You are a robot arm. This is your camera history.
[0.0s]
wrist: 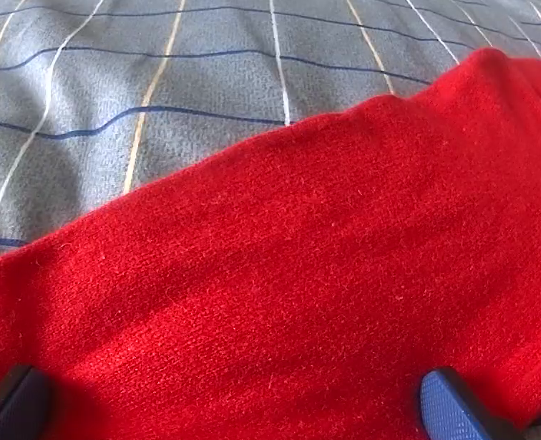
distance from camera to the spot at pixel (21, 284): 10 centimetres
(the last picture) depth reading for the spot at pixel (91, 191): 13 centimetres
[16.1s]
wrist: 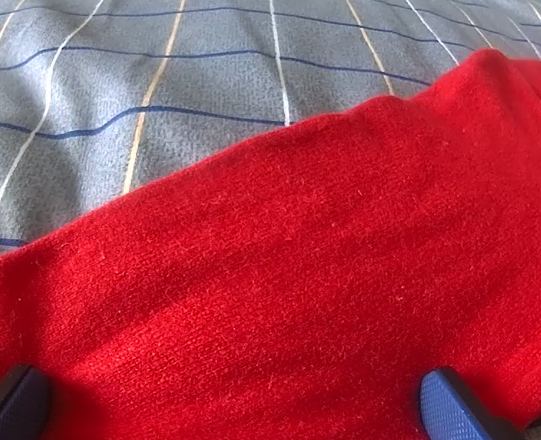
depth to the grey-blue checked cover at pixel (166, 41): 19 centimetres
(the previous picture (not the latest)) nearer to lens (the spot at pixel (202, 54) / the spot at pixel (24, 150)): the spot at pixel (24, 150)
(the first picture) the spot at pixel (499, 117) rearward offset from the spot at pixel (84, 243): 6 centimetres
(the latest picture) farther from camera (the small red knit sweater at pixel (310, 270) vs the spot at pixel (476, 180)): the spot at pixel (476, 180)
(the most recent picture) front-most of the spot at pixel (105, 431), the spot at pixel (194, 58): the spot at pixel (105, 431)
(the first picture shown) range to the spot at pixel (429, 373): 9 centimetres
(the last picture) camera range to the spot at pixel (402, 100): 16 centimetres
